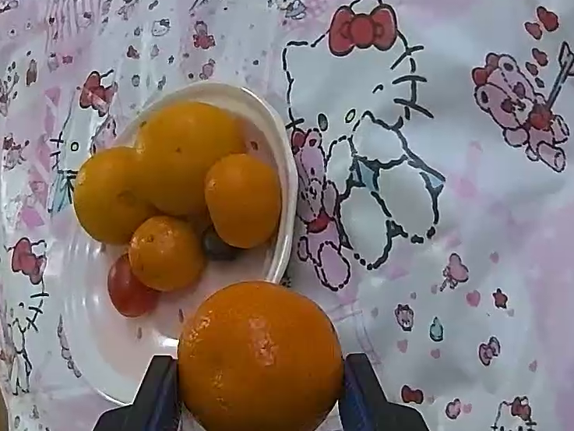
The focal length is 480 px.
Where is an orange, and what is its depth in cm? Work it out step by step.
Position in the image: (259, 364)
Edges: (178, 370), (342, 359)
Size in pixels = sqrt((342 - 178)^2 + (370 - 359)^2) = 164 px
Physical size: about 4.0 cm
Depth = focal length * physical size / size in pixels = 480 * 4.0 / 164 = 11.7 cm
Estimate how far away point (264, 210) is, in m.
0.220
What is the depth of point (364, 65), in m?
0.211
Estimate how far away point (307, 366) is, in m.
0.109
